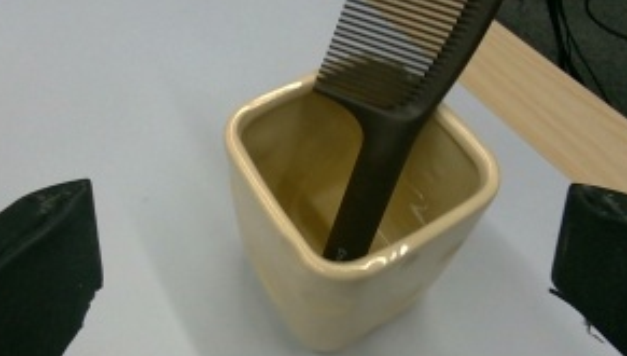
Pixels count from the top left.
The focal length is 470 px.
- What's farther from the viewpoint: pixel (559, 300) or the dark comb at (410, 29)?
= pixel (559, 300)
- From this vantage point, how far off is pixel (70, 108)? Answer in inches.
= 12.4
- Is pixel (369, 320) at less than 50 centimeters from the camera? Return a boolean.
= true
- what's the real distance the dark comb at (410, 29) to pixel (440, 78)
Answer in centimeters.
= 2.1
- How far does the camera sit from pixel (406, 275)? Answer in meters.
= 0.174
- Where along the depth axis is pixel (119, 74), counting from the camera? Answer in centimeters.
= 33.3
